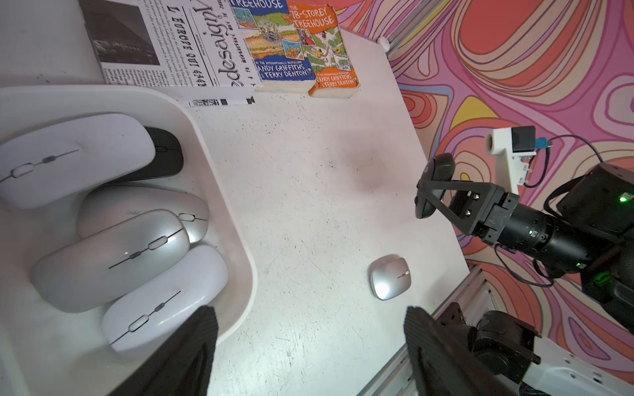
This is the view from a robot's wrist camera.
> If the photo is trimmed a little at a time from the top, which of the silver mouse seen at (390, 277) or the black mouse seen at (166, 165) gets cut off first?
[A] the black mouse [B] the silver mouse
A
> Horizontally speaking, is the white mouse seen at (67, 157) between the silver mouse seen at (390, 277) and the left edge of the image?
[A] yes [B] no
A
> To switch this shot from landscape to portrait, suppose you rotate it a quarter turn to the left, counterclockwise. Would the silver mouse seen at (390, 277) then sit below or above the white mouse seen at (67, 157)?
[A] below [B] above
B
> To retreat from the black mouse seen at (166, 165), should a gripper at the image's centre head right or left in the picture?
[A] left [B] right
B
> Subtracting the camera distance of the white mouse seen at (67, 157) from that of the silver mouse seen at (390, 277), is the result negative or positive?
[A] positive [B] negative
A
